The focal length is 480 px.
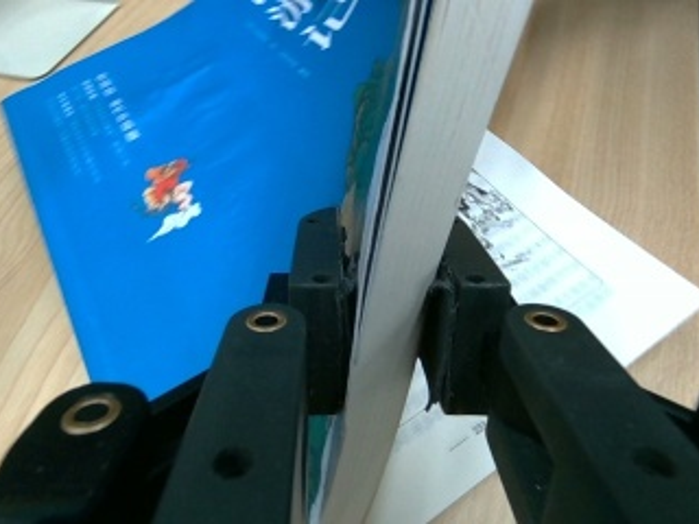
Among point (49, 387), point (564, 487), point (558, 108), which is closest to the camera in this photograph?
point (564, 487)

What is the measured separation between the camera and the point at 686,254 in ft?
0.583

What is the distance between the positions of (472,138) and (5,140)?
0.888ft

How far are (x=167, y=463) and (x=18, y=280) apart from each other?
17.6 cm

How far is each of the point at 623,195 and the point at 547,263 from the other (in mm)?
50

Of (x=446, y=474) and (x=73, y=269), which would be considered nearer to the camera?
(x=446, y=474)

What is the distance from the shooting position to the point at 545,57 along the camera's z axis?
0.250 metres

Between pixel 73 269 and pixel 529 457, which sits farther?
pixel 73 269

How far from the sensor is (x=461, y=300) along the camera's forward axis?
0.078m

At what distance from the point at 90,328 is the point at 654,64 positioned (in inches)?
11.31

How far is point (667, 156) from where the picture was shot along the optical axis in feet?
0.676

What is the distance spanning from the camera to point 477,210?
19.7 centimetres

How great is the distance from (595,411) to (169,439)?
2.20 inches

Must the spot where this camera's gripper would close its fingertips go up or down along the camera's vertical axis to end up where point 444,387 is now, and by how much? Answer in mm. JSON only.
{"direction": "down", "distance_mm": 20}

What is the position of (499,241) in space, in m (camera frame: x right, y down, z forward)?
(0.059, -0.008, 0.187)

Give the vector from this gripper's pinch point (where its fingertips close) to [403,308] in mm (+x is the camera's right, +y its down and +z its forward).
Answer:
(1, 6, -27)

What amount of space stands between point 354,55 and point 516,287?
0.122 meters

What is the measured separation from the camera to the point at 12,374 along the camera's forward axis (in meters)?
0.172

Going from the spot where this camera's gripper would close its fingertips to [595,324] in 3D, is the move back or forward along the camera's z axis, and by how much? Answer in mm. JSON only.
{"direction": "forward", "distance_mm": 54}

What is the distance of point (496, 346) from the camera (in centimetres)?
7.9

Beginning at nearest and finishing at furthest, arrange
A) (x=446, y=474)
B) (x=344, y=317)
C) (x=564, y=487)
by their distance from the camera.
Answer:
(x=564, y=487) → (x=344, y=317) → (x=446, y=474)

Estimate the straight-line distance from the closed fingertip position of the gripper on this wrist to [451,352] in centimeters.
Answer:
3.5

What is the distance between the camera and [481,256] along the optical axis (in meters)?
0.089

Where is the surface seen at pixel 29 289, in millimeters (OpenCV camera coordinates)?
(-132, 11, 193)

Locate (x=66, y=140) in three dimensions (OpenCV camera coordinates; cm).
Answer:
(-12.5, -5.4, 20.8)

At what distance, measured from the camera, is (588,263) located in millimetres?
179
